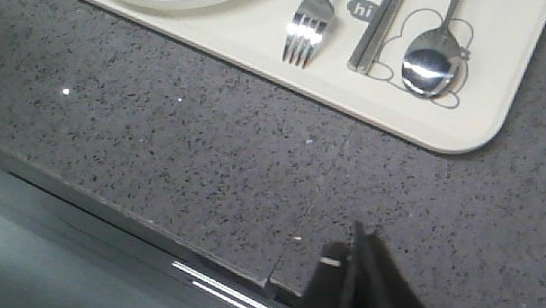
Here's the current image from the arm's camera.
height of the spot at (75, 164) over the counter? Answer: 0.0 inches.
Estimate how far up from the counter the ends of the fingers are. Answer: 7.2 inches.
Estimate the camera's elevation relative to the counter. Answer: 11.9 inches.
